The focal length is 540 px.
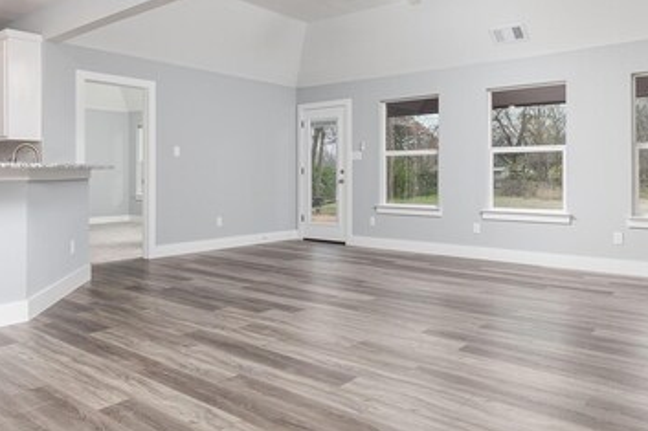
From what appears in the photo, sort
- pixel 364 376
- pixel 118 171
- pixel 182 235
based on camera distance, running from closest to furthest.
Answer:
pixel 364 376 → pixel 182 235 → pixel 118 171

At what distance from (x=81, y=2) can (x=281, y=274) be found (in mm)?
3184

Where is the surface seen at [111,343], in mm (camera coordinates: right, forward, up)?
(-1274, 3212, -757)

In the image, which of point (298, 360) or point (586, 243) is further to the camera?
point (586, 243)

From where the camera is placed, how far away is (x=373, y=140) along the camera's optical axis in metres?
7.49

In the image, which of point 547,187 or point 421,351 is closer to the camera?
point 421,351

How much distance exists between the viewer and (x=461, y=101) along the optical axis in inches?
261

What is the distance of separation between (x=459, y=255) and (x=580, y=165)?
1703mm

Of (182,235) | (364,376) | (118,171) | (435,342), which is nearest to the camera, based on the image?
(364,376)

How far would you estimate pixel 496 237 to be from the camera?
6501 mm

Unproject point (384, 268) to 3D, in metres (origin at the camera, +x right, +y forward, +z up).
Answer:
(0.62, 5.91, -0.55)

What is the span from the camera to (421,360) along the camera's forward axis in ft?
10.1

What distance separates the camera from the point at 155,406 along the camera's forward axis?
7.92 ft

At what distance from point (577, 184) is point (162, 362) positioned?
477 centimetres

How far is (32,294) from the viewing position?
3703 millimetres

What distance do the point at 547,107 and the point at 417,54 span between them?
163 cm

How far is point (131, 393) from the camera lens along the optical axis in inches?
100.0

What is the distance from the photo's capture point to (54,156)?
537 cm

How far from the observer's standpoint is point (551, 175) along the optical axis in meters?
6.22

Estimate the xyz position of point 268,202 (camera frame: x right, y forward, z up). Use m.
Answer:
(-0.83, 7.91, 0.20)

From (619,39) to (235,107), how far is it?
453cm

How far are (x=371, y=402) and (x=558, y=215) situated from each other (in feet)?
14.0

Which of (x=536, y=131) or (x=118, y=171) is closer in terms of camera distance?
(x=536, y=131)
